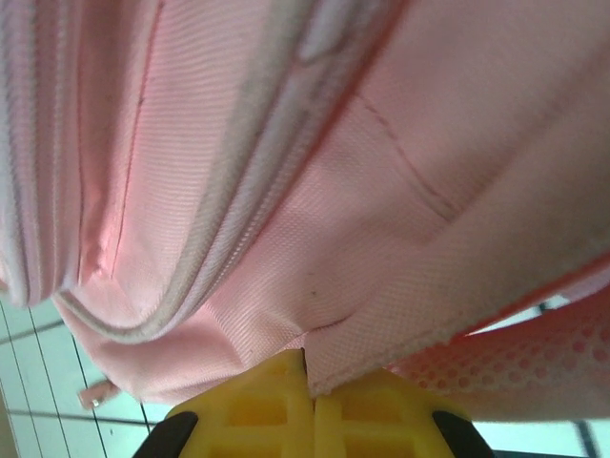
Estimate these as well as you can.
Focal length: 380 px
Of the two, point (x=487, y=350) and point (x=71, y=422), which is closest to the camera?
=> point (x=487, y=350)
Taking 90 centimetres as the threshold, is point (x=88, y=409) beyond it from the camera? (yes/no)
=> no
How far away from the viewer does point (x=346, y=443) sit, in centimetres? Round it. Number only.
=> 6
